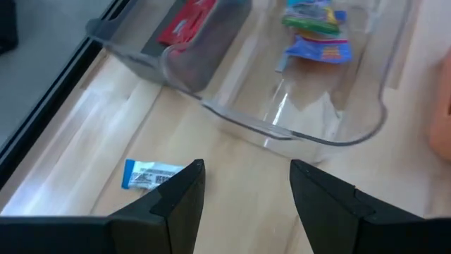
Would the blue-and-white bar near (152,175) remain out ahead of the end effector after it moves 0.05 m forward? yep
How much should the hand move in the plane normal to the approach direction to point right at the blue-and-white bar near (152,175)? left by 93 mm, down by 78 mm
